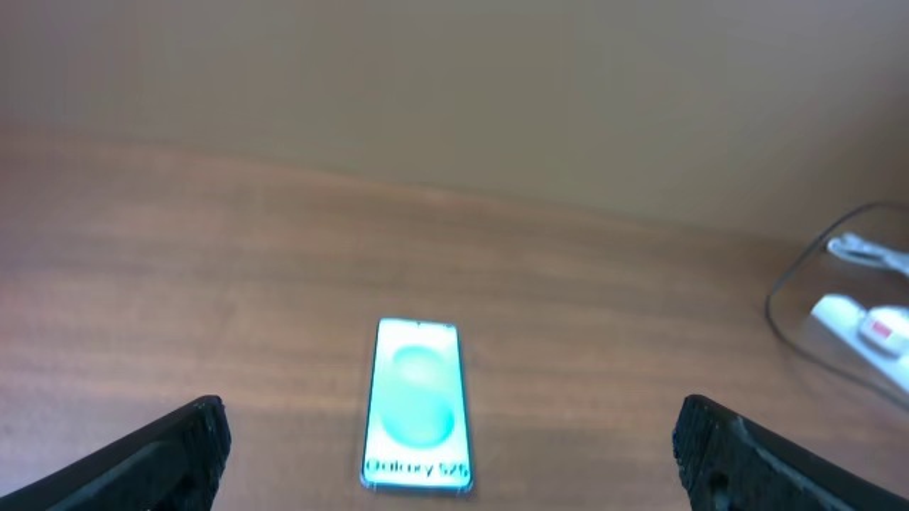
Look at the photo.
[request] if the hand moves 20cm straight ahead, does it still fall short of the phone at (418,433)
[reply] no
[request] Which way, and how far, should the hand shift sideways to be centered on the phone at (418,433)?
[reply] left: 2.4cm
